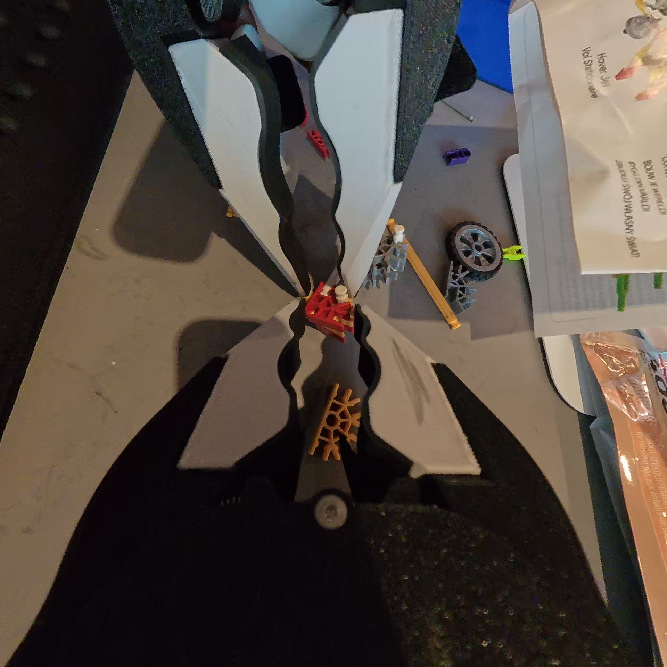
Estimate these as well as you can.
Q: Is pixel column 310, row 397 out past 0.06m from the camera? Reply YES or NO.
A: YES
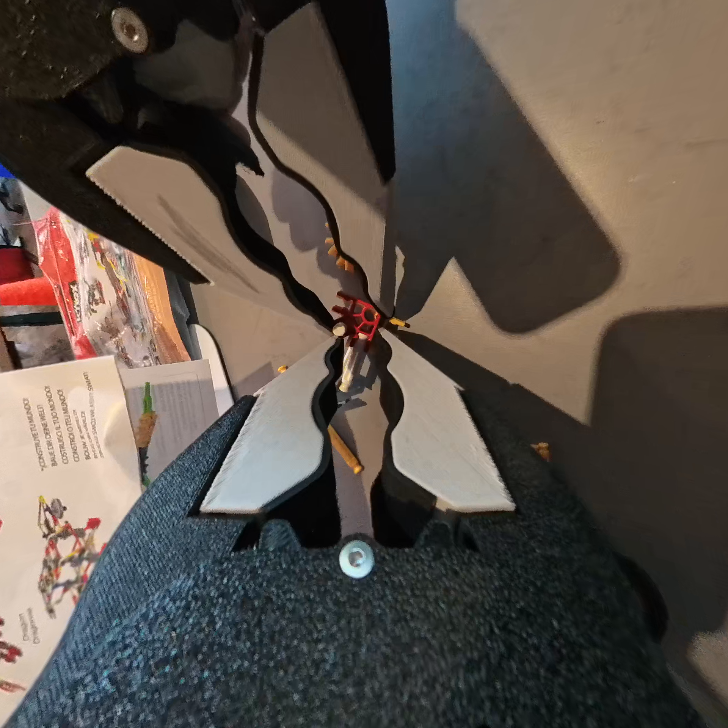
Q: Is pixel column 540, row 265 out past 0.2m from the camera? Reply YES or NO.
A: NO
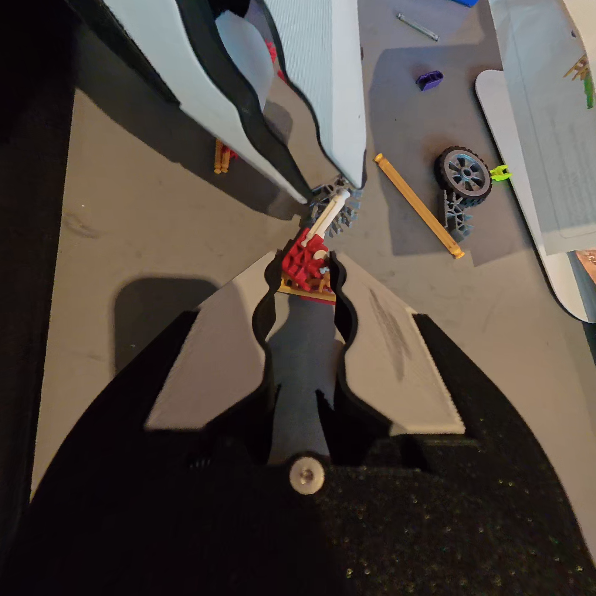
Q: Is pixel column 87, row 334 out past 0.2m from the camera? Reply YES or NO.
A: NO
